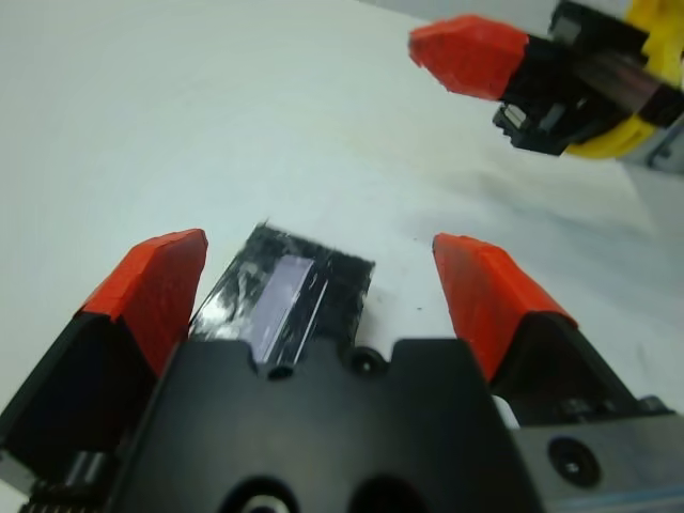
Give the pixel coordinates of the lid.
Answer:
(289, 299)

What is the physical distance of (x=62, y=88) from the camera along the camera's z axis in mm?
386
